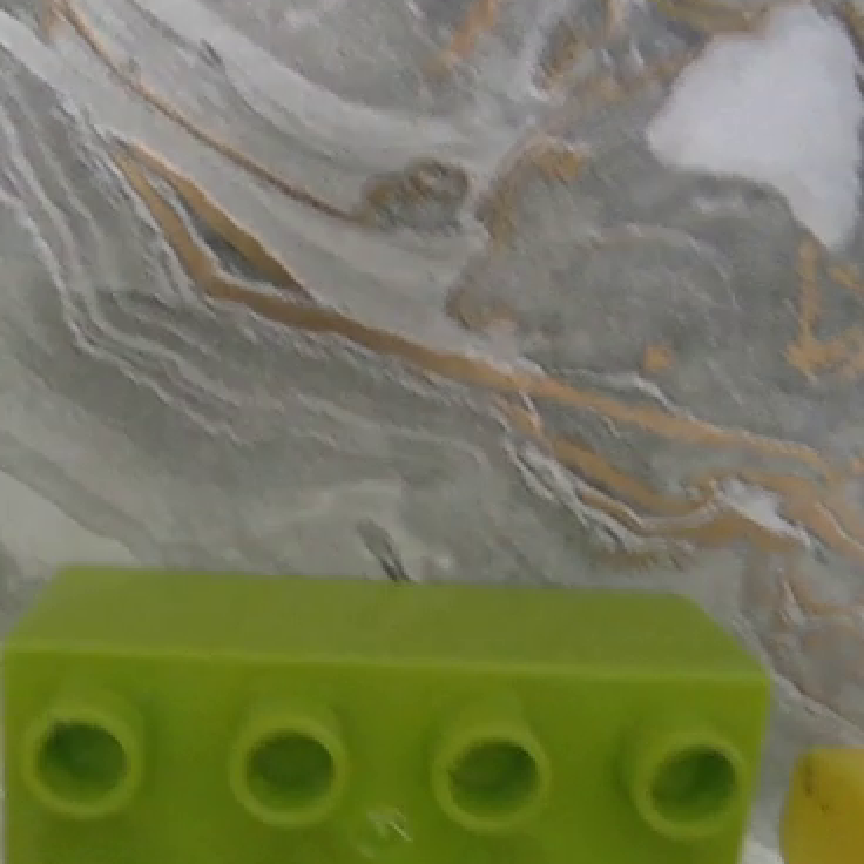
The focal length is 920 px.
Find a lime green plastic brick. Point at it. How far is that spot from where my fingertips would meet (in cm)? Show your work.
Where the fingertips would meet: at (351, 801), depth ≈ 9.3 cm
Lime green plastic brick: at (287, 787), depth ≈ 7.5 cm
Ahead = object depth - fingertip depth = 7.5 - 9.3 = -1.8 cm
Right of the fingertips ≈ -0.5 cm
Down from the fingertips ≈ -0.8 cm
Total distance = √(ahead² + right² + down²) = √((-1.8)² + (-0.5)² + (-0.8)²) = 2.0 cm
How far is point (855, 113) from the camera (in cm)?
8.4
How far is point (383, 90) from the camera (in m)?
0.08
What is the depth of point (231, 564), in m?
0.09
